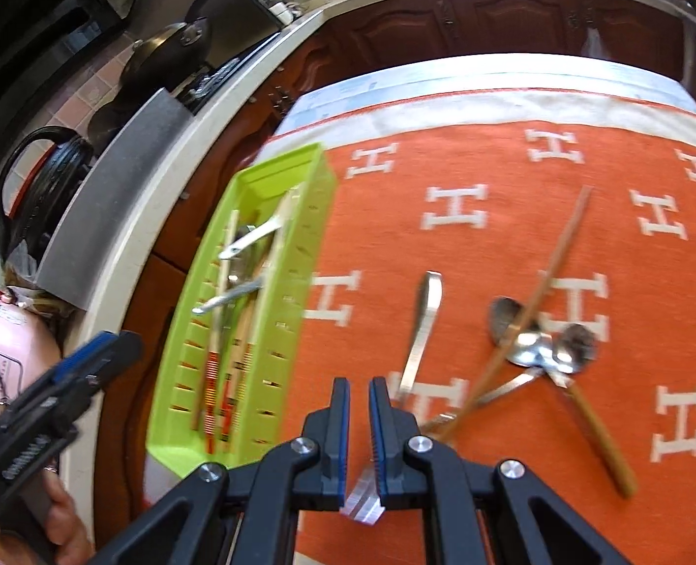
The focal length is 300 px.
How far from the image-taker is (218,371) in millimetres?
243

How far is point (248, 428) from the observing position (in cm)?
16.1

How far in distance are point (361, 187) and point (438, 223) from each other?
8.9 centimetres

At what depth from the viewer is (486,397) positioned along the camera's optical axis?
144 millimetres

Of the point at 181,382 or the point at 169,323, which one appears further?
the point at 169,323

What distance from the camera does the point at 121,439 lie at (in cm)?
27.2

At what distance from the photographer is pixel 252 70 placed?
16.95 inches

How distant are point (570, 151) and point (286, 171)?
27.0cm

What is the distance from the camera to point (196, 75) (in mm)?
558

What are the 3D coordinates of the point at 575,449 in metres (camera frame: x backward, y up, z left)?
(-0.107, -0.086, -0.122)

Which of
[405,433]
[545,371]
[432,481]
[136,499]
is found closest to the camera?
[432,481]

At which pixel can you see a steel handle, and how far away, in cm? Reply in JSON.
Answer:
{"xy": [424, 333], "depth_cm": 18.1}

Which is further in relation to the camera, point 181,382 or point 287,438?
point 181,382

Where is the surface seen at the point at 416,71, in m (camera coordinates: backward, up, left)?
(-0.351, 0.310, -0.096)

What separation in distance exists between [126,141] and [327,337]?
0.40 meters

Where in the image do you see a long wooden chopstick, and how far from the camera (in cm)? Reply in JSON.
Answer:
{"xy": [544, 286], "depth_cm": 15.5}

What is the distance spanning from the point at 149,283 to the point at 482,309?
38.0 cm

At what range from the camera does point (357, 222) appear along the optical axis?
0.821ft

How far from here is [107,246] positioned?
305 millimetres
